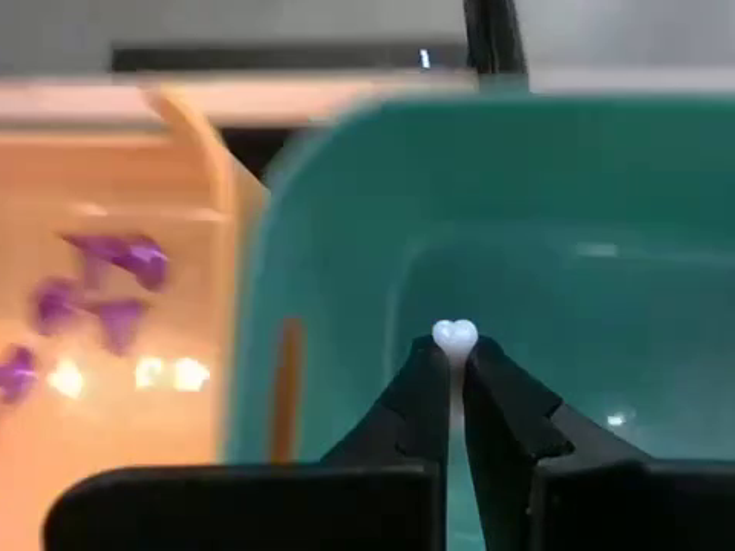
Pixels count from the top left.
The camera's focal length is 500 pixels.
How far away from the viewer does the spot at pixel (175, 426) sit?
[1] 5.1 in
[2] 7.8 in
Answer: [2] 7.8 in
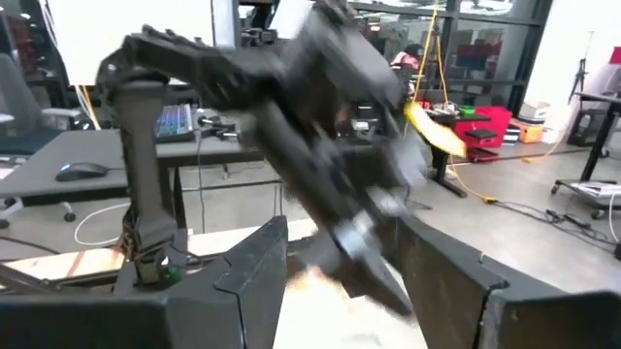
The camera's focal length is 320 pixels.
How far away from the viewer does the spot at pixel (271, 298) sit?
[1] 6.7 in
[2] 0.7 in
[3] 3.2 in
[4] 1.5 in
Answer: [3] 3.2 in
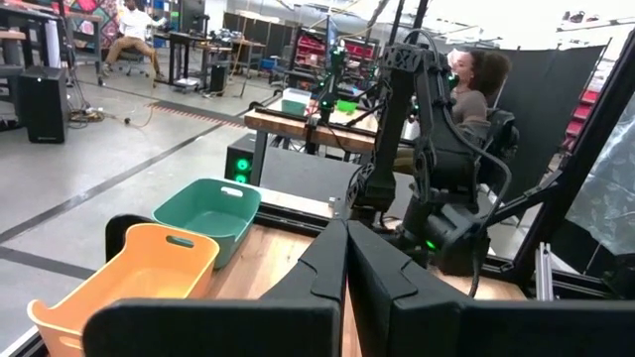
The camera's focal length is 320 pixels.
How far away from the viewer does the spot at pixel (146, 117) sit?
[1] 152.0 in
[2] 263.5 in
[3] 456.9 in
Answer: [1] 152.0 in
